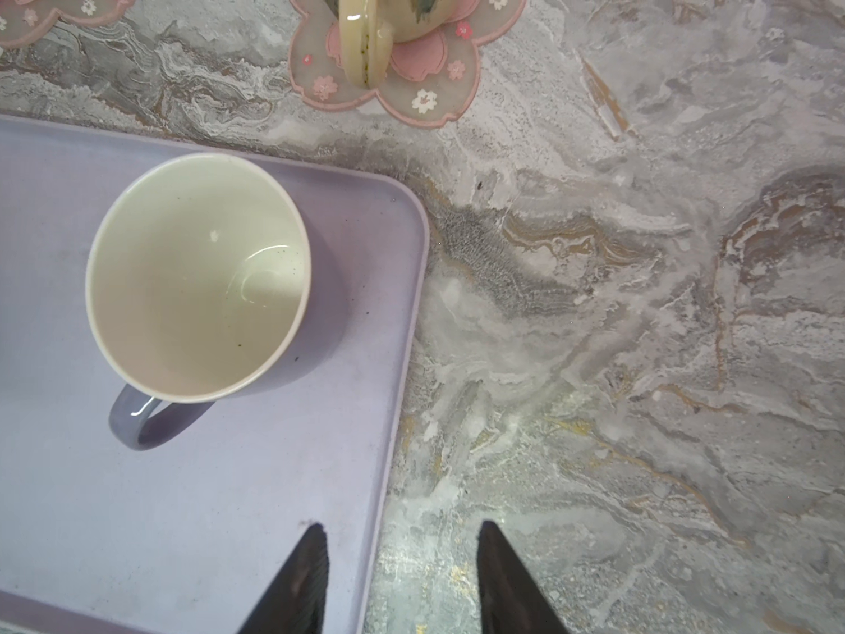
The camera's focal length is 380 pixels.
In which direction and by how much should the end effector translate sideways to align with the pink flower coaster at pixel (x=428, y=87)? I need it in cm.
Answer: Right 2.0 centimeters.
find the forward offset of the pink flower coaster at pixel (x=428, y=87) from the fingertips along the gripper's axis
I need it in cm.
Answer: 20.6 centimeters.
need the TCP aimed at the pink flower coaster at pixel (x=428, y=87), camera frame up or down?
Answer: Up.
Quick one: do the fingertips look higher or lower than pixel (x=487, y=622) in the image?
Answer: Higher.
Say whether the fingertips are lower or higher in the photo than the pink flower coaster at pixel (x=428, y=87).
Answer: Lower.
